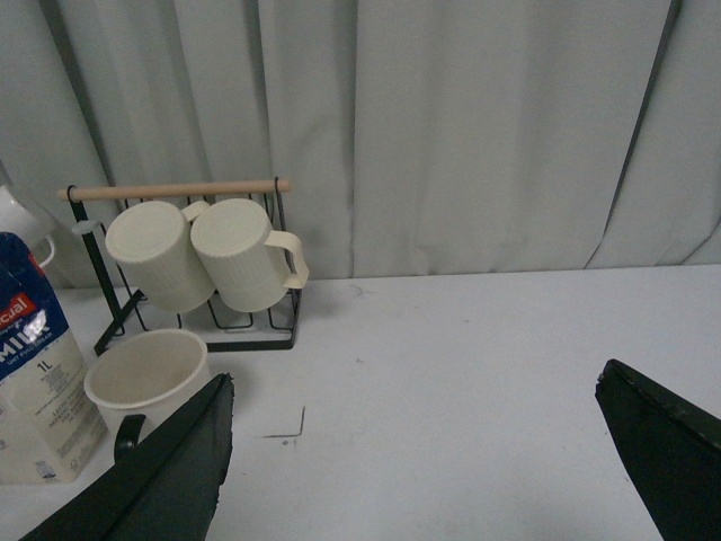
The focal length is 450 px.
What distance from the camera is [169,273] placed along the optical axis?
428mm

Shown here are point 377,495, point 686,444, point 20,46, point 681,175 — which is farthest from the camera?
point 681,175

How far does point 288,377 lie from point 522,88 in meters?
0.40

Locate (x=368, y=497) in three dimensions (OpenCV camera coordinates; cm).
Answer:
(0.6, 17.6, 35.5)

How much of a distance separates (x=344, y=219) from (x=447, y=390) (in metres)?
0.25

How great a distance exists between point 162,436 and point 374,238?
530 mm

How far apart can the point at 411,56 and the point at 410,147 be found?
0.315 feet

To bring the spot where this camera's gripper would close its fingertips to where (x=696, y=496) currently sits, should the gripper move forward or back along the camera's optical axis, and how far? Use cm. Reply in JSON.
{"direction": "back", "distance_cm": 2.6}

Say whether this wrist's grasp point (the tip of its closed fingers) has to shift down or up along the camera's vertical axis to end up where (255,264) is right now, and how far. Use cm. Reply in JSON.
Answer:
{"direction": "up", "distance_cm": 3.4}

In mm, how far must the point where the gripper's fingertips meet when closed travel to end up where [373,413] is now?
348

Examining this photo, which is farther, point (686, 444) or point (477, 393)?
point (477, 393)

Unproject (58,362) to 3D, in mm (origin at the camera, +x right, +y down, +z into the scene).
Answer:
(-239, 68, 350)

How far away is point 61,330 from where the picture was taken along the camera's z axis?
1.153 feet

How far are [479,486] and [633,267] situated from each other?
45.5cm

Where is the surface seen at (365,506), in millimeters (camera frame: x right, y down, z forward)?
(3, 181, 349)

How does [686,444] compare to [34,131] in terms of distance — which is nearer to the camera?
[686,444]

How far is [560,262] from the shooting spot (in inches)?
25.14

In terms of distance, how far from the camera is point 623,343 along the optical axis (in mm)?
511

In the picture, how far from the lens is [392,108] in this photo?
1.607ft

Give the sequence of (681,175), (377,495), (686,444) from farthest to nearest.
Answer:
(681,175)
(377,495)
(686,444)

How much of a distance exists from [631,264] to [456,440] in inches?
16.63

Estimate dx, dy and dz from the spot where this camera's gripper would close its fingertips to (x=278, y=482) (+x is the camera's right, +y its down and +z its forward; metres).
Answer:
(-0.076, 0.148, 0.268)

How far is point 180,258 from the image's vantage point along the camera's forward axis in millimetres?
423

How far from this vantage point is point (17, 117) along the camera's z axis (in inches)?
18.96

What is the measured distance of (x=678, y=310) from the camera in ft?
1.85

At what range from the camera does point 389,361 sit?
494 millimetres

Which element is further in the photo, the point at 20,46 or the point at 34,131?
the point at 34,131
